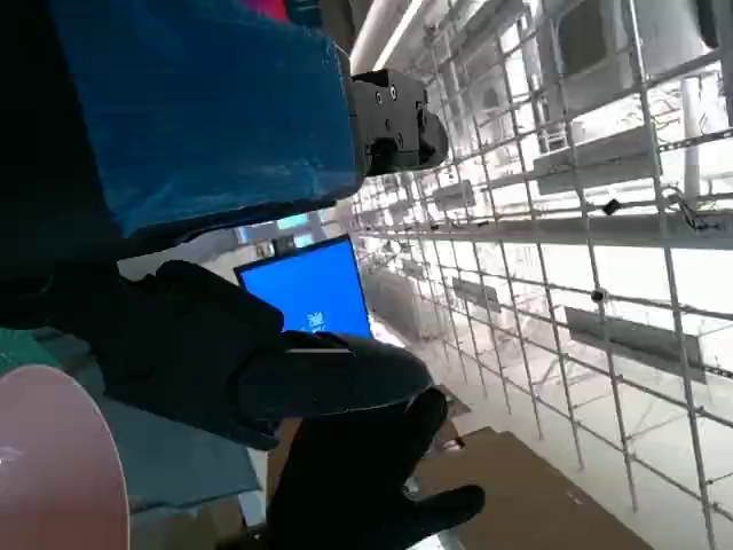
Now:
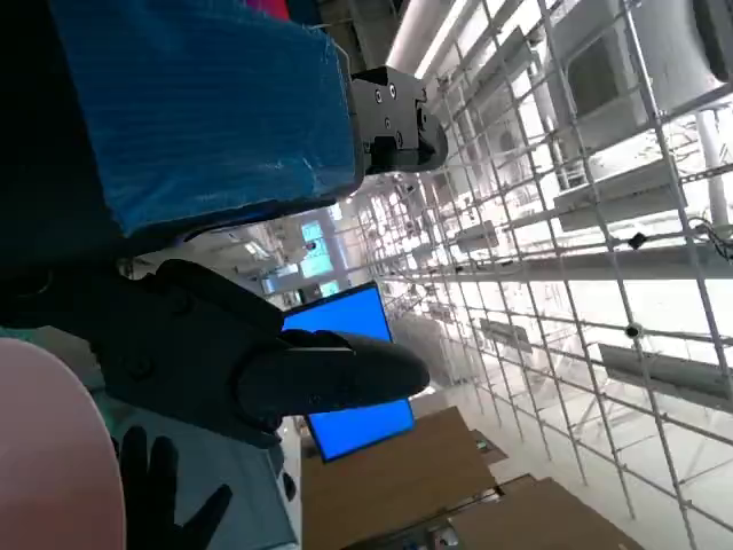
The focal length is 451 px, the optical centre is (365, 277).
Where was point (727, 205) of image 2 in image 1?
[700, 176]
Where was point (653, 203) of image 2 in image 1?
[629, 170]
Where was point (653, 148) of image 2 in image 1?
[635, 114]
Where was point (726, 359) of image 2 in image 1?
[682, 325]
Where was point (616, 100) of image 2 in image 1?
[604, 61]
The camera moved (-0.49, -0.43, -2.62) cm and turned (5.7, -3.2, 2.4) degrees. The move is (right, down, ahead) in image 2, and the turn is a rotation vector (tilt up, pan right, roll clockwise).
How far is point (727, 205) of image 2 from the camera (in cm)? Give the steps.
Same point in image 1: (700, 176)
Lens distortion: small
Corrected for the turn = (700, 176) rotated by (-5.7, 3.2, -2.4) degrees = (730, 204)
Parallax in x = 730 - 727 = 3 px, too small to triangulate
Estimated depth ≈ 235.5 cm
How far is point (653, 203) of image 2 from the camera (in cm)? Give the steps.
Same point in image 1: (629, 170)
Lens distortion: small
Corrected for the turn = (629, 170) rotated by (-5.7, 3.2, -2.4) degrees = (654, 202)
Parallax in x = 654 - 653 = 1 px, too small to triangulate
Estimated depth ≈ 273.3 cm
